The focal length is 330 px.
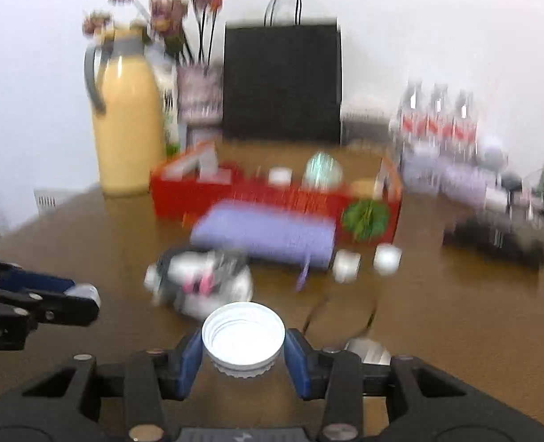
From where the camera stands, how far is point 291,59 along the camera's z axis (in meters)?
0.624

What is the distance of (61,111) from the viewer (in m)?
0.971

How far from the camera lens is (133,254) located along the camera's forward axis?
0.370m

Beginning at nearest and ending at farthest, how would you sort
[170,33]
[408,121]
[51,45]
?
1. [170,33]
2. [408,121]
3. [51,45]

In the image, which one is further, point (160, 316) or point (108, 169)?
point (108, 169)

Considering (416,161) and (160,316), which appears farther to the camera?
(416,161)

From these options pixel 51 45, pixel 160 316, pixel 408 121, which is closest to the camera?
pixel 160 316

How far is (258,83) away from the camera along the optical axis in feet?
2.189

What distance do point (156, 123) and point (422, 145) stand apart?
0.524m

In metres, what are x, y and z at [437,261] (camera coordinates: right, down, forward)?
(0.202, 0.045, 0.366)

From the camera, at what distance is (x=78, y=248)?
382 millimetres

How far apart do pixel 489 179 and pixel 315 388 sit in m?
0.744

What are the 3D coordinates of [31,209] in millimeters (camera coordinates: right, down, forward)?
(-1097, -84, 1231)

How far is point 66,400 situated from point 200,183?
0.371 meters

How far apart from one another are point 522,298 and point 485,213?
0.282m

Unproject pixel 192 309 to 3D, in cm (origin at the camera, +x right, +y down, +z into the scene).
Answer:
(-6.8, 7.6, 27.3)

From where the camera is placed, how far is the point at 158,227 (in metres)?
0.438

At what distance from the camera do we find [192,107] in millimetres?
712

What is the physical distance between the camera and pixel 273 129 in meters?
0.695

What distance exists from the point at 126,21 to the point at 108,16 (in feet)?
0.539

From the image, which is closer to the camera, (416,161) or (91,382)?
(91,382)

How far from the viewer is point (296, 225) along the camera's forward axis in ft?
1.198

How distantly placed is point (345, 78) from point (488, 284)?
1.831ft
